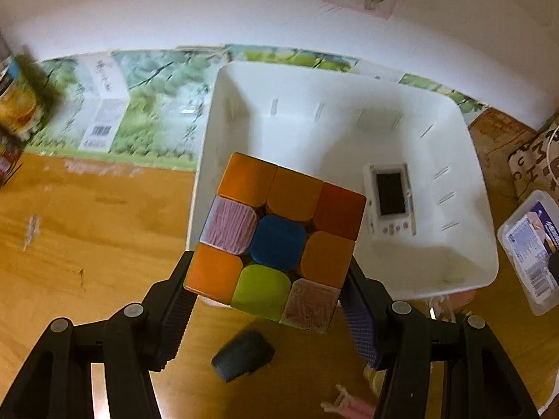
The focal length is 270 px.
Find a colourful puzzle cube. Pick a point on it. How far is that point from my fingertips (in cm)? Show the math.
Where the fingertips would meet: pixel (262, 257), depth ≈ 13.1 cm
Colourful puzzle cube: pixel (277, 240), depth ≈ 8.5 cm
Forward = object depth − fingertip depth = 8.5 − 13.1 = -4.6 cm
Right of the fingertips ≈ 0.5 cm
Down from the fingertips ≈ -1.8 cm
Straight-line distance = √(forward² + right² + down²) = √((-4.6)² + 0.5² + (-1.8)²) = 5.0 cm
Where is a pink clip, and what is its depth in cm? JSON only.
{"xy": [352, 412], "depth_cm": 19.5}
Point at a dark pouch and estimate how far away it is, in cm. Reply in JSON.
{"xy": [242, 354], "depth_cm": 21.8}
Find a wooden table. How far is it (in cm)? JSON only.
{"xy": [66, 244], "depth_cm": 26.5}
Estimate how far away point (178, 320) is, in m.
0.076
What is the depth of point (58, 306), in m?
0.232
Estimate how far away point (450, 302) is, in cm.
24.1
